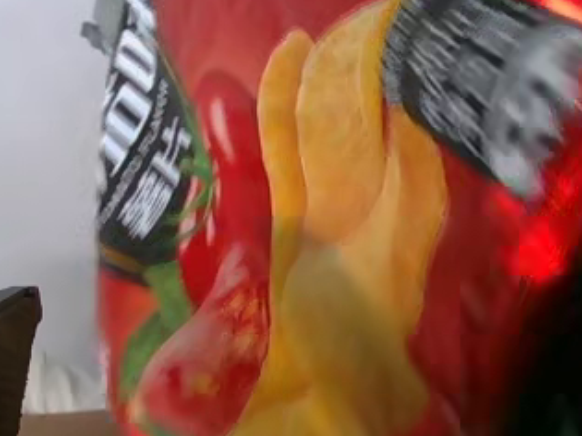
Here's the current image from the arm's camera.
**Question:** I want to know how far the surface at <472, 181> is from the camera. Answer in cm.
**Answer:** Around 7.5 cm.

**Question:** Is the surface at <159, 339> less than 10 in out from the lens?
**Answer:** Yes

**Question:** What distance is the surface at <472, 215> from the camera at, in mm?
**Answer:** 76 mm or so.

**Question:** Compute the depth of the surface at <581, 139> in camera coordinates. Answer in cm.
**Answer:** It's about 7.6 cm away.

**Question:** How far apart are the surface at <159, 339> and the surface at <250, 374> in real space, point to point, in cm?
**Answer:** My estimate is 5.0 cm.

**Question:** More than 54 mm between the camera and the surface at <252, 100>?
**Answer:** Yes

